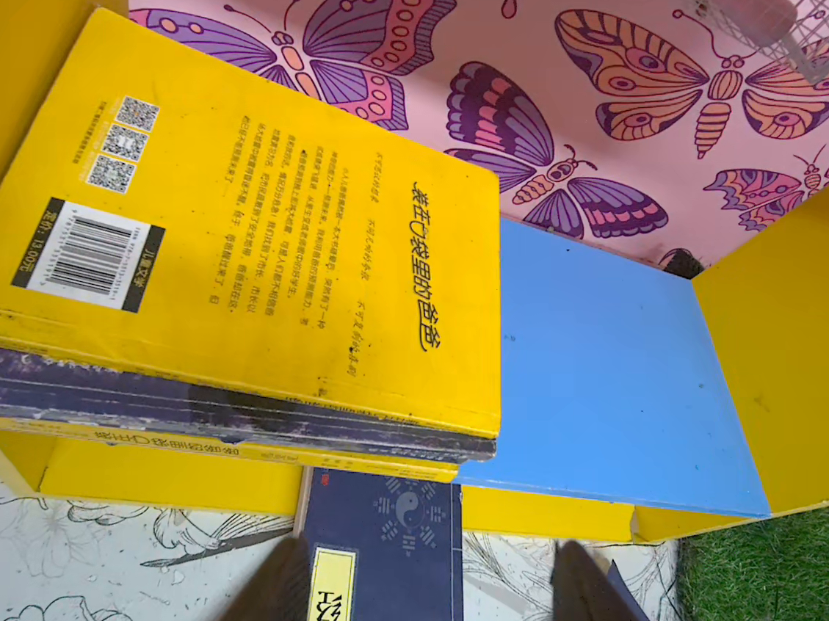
Prompt: How far would my fingertips travel in a straight line to get to the dark book @ 209,407 in centimetres?
Response: 12.4

Prompt: If the end effector should aim straight at the yellow book @ 241,238, what in-plane move is needed in centimetres? Use signs: + is right and down.
Response: -7.9, -1.3

Prompt: Quick check: fingertips to the yellow book @ 241,238, along the approach axis, how far in centimetres?
Response: 12.9

